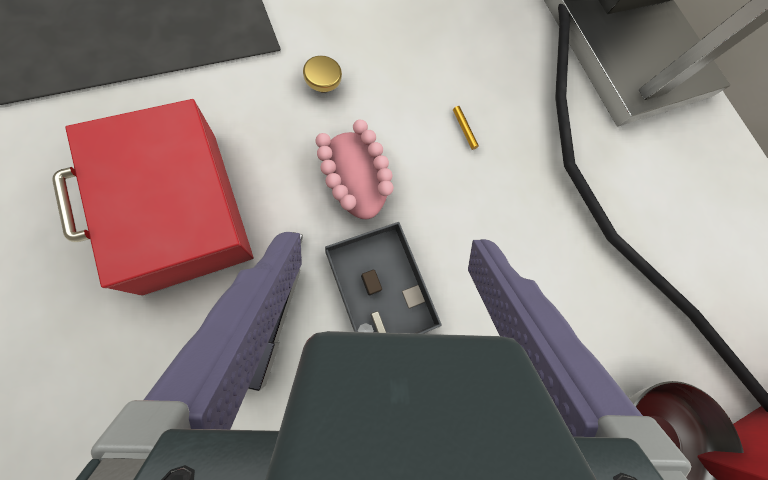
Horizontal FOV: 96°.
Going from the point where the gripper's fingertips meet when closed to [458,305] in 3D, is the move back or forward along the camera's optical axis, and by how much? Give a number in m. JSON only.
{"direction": "forward", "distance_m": 0.292}

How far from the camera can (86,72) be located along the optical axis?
46.1 centimetres

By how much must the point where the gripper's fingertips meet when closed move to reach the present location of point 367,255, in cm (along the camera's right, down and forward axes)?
(-2.2, 1.4, 28.3)

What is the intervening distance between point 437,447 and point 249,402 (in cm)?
42.5

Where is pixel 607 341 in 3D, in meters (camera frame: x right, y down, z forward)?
(0.306, 0.139, 0.479)

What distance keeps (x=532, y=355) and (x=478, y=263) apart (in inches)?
2.33

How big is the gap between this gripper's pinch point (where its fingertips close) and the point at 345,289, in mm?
277

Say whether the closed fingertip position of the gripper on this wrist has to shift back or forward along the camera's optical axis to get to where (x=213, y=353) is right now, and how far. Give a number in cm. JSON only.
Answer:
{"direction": "back", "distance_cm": 8.1}

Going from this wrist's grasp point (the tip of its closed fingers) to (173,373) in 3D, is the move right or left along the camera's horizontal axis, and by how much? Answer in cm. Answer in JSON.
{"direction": "left", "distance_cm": 5.0}

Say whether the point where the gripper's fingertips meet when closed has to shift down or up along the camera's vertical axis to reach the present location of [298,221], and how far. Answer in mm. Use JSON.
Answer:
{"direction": "up", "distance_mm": 30}

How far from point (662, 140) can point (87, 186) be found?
81.2 cm

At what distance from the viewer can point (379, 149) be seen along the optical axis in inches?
17.47

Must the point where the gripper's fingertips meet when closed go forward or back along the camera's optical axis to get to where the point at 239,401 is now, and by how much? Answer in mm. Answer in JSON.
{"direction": "back", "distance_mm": 77}

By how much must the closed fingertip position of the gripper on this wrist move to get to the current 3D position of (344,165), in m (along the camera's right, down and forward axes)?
(-0.053, -0.103, 0.286)

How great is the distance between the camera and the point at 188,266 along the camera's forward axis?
0.370 m

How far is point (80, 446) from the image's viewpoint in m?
0.360

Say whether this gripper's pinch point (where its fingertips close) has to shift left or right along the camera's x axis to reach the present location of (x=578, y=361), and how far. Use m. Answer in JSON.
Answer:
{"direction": "right", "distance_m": 0.050}

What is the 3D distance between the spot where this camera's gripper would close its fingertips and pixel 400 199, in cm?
32.6

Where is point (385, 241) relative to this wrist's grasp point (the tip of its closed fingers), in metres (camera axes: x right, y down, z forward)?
(0.001, -0.004, 0.291)

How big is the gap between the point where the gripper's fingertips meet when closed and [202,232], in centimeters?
26.8
